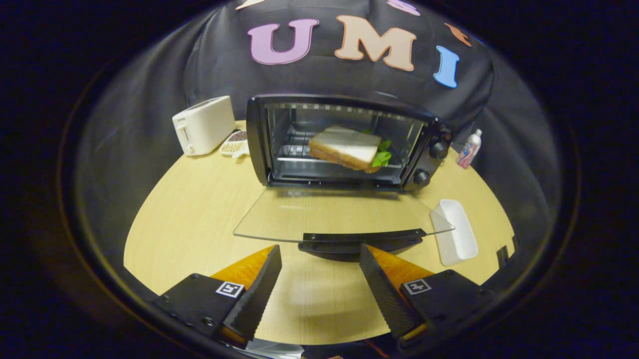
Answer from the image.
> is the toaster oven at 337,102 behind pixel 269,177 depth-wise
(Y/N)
N
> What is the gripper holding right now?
Nothing, it's empty
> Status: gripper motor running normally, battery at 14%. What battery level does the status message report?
14%
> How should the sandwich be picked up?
Gently, without squashing the bread
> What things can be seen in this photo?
A toaster oven with a sandwich in it, a white toaster, a white tray, a small bottle, colorful letters on a black cloth, and a gripper over a wooden table.
